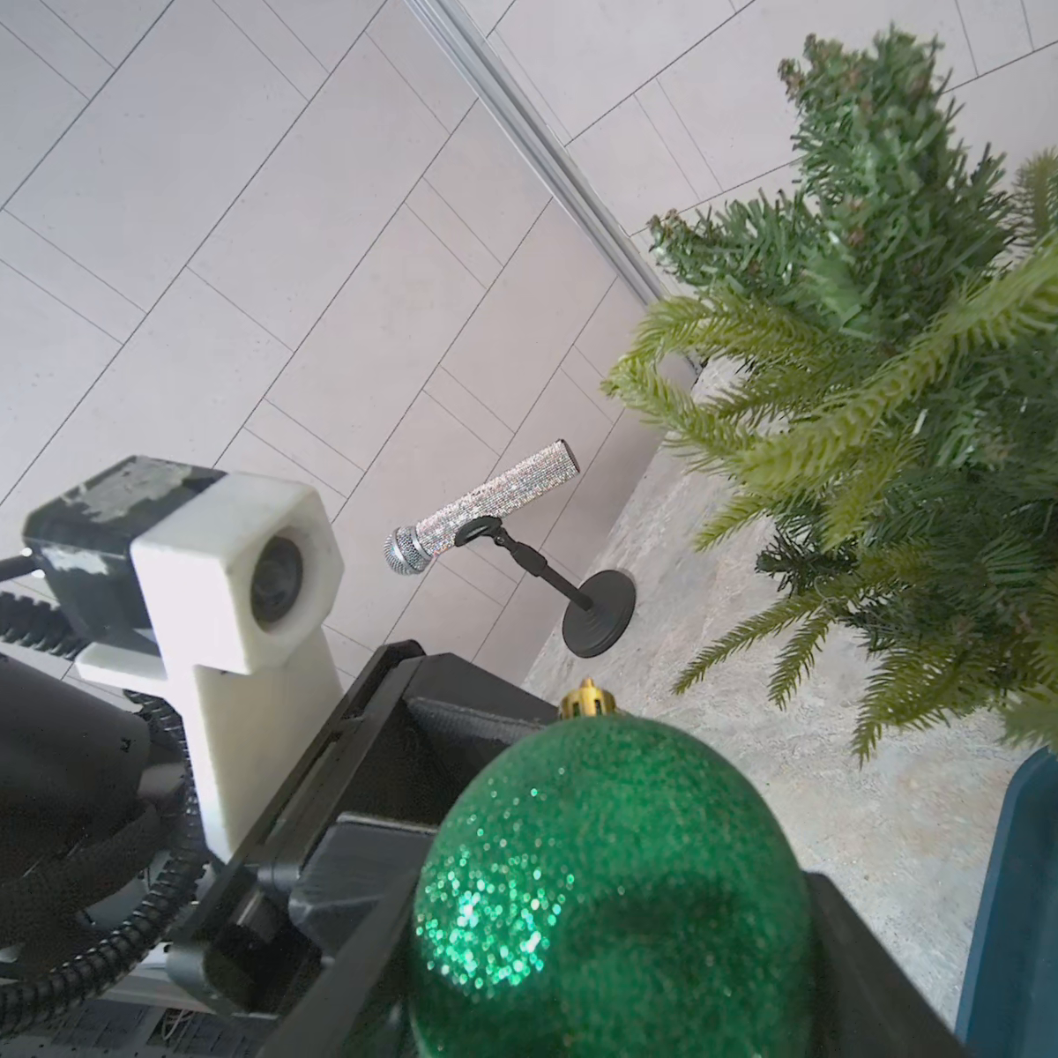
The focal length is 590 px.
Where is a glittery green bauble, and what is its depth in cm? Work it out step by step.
Position in the image: (610, 901)
Edge pixels: (419, 886), (805, 886)
Apparent size = 805 − 419 = 386 px
True size ≈ 5.6 cm
Distance from the camera = focal length × true size ÷ apparent size = 590 × 5.6 ÷ 386 = 8.6 cm
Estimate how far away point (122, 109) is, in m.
0.555
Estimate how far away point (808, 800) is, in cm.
47.5
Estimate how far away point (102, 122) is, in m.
0.550
